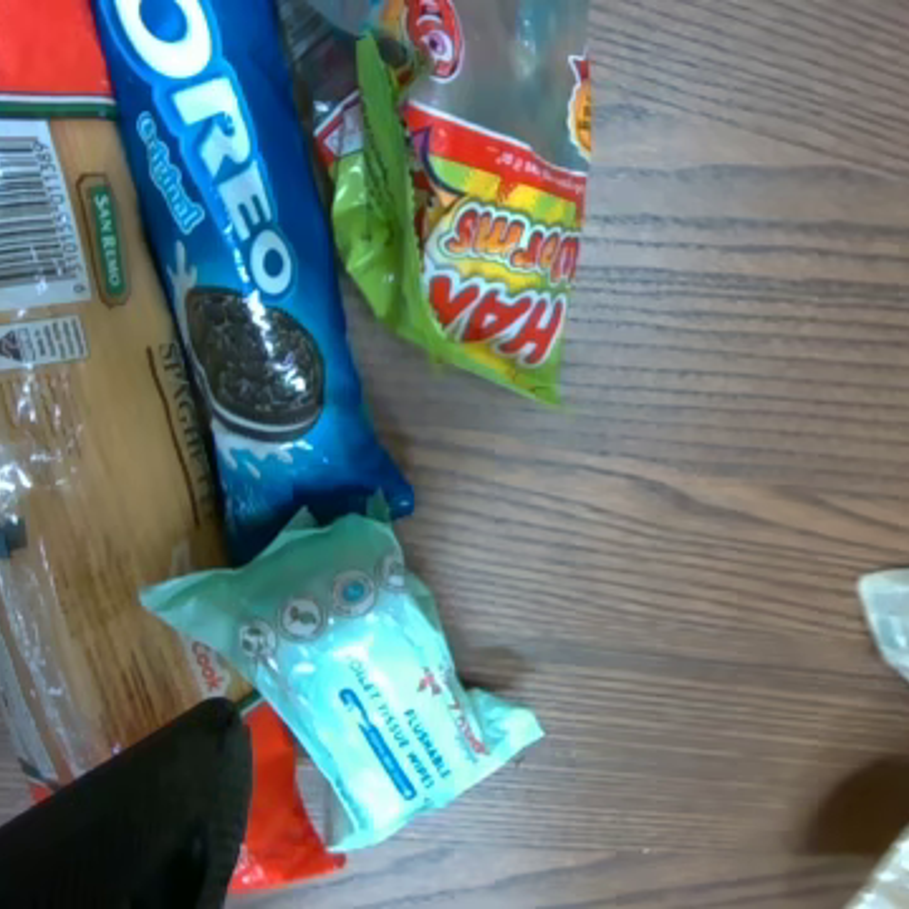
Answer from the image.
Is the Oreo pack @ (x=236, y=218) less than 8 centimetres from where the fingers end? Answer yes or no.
No
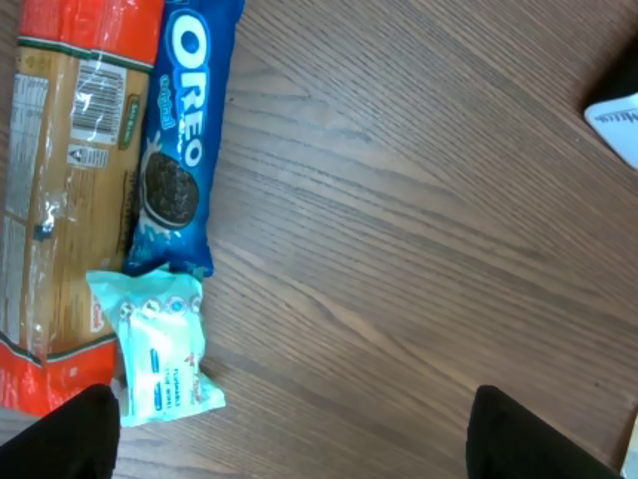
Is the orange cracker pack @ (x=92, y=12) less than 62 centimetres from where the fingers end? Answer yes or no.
Yes
